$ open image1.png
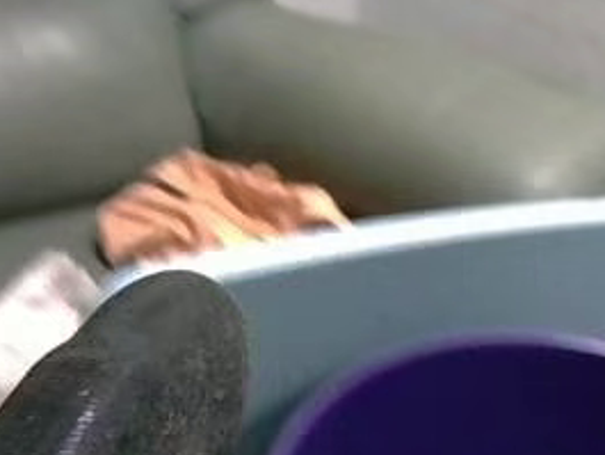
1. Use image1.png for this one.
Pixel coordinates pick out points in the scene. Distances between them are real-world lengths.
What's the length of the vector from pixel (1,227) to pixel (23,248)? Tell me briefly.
Straight line: 0.056 metres.
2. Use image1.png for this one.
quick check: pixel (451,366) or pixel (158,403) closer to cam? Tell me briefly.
Pixel (158,403), by the look of it.
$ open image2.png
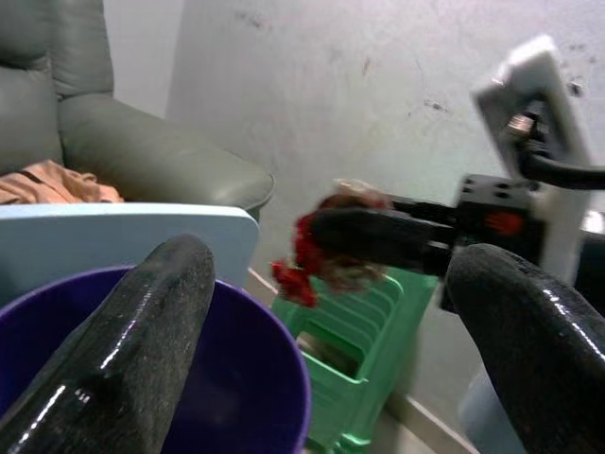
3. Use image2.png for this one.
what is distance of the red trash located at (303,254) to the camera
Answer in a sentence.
It's about 0.220 metres away.
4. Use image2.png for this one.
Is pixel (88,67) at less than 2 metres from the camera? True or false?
True
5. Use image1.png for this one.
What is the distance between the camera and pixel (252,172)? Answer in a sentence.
The camera is 1.028 metres from pixel (252,172).
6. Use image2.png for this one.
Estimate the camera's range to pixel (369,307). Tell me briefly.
0.811 metres or so.
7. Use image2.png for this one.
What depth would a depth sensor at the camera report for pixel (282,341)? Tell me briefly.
Around 0.424 metres.
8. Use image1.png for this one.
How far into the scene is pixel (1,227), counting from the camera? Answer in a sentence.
I'd say 1.004 metres.
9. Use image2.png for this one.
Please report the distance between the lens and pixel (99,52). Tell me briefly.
Somewhere near 0.994 metres.
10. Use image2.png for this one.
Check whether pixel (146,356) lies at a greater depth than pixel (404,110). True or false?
False
